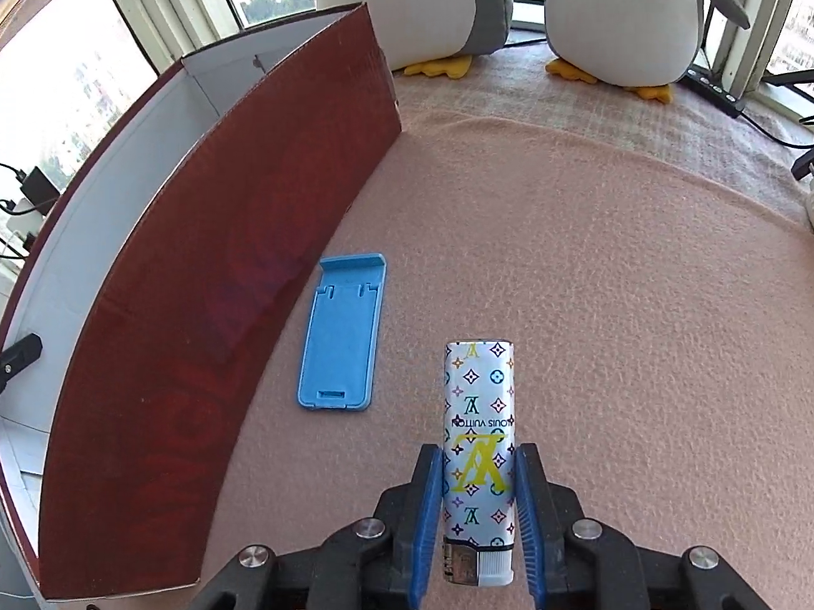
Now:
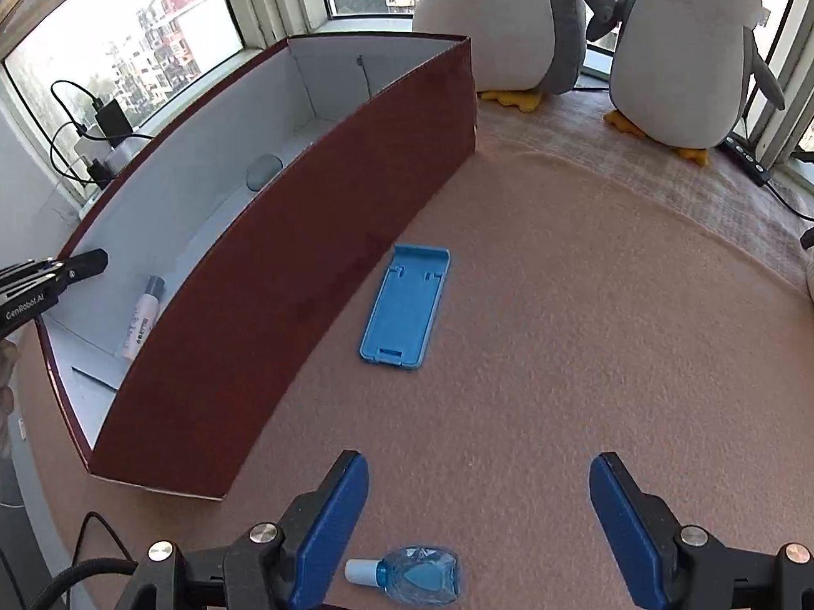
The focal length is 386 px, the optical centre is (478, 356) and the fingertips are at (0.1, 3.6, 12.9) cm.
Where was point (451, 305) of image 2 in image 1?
[394, 321]
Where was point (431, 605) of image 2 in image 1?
out of view
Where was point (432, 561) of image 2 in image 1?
out of view
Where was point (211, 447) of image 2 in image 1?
[163, 535]
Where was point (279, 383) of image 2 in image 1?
[220, 453]
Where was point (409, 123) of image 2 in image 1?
[306, 112]
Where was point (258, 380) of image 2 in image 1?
[193, 455]
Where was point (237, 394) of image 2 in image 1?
[174, 474]
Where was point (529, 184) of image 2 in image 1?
[469, 157]
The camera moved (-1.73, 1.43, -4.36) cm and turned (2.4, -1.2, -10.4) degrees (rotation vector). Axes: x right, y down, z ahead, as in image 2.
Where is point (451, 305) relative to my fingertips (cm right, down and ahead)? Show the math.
Same point in image 1: (394, 321)
Lens distortion: small
Without the rotation = (394, 321) rotated by (-2.4, 1.2, 10.4) degrees = (409, 324)
Disparity in x = 409 − 451 = -42 px
Pixels from centre = 409 − 478 = -69 px
Depth = (focal length × move right − pixels from centre × move ahead) / disparity = (386 × (-1.73) − (-69) × (-4.36)) / (-42) = (-667.78 − 300.84) / (-42) = -968.62 / (-42) = 23.1 cm
Right of the camera = (x − centre x) × depth / focal length = (451 − 478) × 23.1 / 386 = -1.6 cm
Down from the camera = (y − centre y) × depth / focal length = (305 − 356) × 23.1 / 386 = -3.1 cm
From the fingertips = (right, down, depth) − fingertips = (-1.6, -3.1, 23.1) − (0.1, 3.6, 12.9) = (-1.7, -6.7, 10.2) cm
Is that point where the fingertips would close? no
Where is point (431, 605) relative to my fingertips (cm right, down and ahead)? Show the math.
Same point in image 1: out of view, so can't triangulate
Depth ≈ 15.4 cm
Right of the camera ≈ -2.2 cm
Down from the camera ≈ 11.9 cm
From the fingertips = (right, down, depth) − fingertips = (-2.2, 11.9, 15.4) − (0.1, 3.6, 12.9) = (-2.3, 8.3, 2.5) cm
Is that point where the fingertips would close? no
